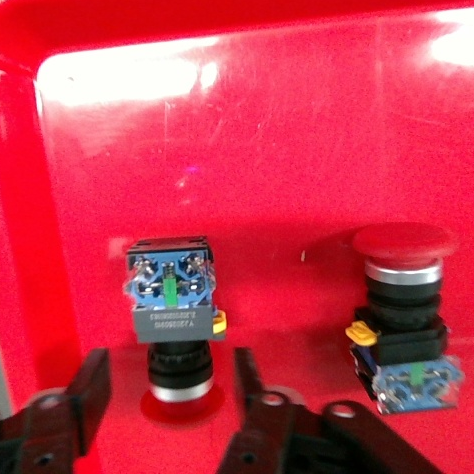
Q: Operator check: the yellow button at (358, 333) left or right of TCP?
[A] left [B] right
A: B
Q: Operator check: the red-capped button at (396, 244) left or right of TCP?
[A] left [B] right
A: B
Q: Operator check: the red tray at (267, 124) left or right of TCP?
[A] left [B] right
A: B
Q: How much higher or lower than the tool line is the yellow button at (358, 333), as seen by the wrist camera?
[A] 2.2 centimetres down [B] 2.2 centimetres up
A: B
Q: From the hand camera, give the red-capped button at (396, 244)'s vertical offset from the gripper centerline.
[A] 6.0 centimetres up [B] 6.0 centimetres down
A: A
